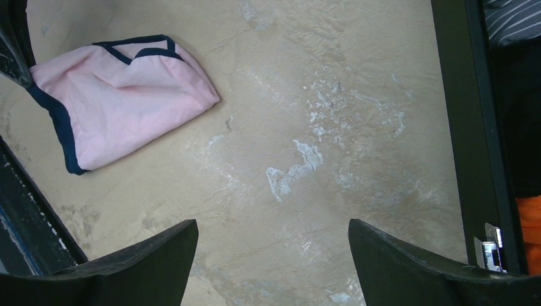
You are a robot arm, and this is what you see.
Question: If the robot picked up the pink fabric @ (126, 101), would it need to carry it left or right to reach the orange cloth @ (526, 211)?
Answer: right

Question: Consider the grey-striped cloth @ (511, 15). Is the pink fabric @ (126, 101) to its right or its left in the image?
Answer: left

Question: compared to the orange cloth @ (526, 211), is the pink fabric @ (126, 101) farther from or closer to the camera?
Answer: farther

